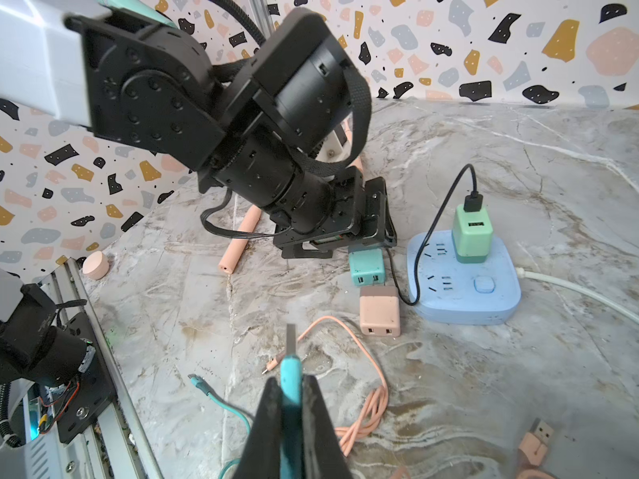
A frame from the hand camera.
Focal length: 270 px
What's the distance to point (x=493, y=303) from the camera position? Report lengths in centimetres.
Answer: Roughly 26.8 centimetres.
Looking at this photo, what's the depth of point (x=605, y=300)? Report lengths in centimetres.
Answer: 27.3 centimetres.
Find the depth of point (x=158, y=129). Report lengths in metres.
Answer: 0.149 metres.
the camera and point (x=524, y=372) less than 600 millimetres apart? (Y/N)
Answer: Y
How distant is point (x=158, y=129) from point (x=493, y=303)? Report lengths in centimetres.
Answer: approx 30.4 centimetres
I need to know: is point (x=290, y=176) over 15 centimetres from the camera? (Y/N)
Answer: Y
